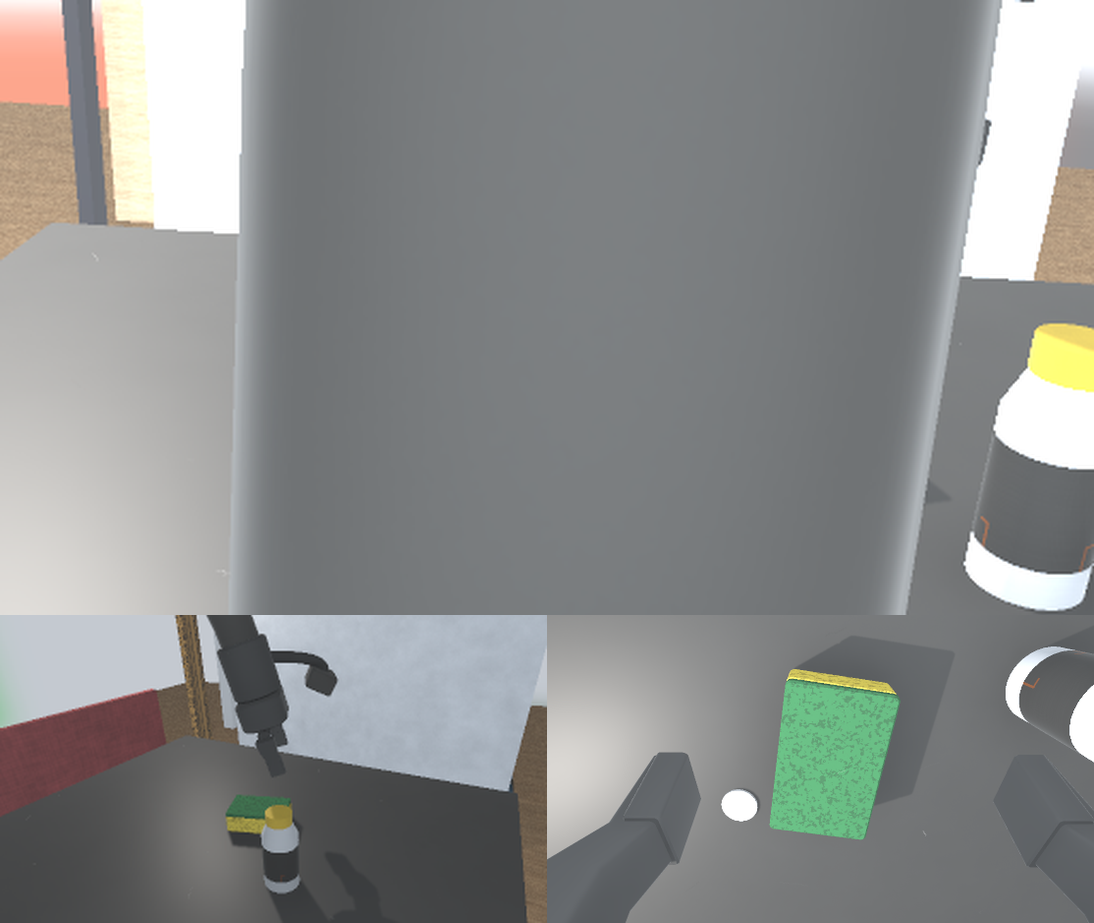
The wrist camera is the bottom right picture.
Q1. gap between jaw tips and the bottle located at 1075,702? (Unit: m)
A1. That's about 0.113 m.

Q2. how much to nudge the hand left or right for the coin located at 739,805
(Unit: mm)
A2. 60 mm to the left to line up with the coin located at 739,805.

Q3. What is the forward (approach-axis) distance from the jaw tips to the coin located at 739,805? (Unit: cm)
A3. The coin located at 739,805: 8.3 cm.

